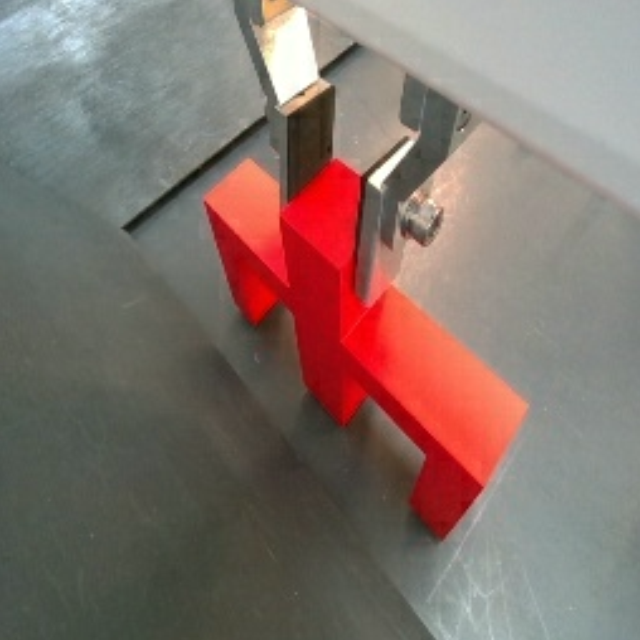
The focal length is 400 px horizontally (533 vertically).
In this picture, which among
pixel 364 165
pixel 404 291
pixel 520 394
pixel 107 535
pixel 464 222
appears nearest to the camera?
pixel 107 535

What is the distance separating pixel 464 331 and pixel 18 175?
0.287 m

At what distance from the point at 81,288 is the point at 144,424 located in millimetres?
78

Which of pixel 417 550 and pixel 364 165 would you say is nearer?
pixel 417 550

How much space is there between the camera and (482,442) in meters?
0.147

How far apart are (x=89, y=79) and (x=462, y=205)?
0.269m

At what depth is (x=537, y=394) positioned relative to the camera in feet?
0.716

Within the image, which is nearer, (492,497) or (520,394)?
(492,497)

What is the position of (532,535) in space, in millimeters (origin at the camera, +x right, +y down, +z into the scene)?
(101, 77, 188)

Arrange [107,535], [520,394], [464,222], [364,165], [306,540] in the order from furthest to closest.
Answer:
[364,165] > [464,222] > [520,394] > [306,540] > [107,535]

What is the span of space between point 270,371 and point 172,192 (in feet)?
0.481

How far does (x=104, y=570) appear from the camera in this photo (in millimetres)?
107

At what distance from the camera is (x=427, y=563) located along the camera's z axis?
0.605 ft

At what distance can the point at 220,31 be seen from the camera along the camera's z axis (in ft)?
1.010

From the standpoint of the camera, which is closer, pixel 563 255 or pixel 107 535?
pixel 107 535

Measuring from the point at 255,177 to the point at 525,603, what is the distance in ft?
0.663

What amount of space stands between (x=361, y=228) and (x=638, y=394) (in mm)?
189

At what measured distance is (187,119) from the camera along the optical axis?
298 millimetres

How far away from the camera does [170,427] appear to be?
0.533 feet

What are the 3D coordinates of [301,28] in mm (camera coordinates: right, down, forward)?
(-6, -71, 127)

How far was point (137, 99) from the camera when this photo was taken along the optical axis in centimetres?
28.2

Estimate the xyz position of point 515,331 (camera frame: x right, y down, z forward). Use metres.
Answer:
(0.116, 0.005, 0.236)

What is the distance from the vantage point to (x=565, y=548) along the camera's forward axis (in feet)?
0.605
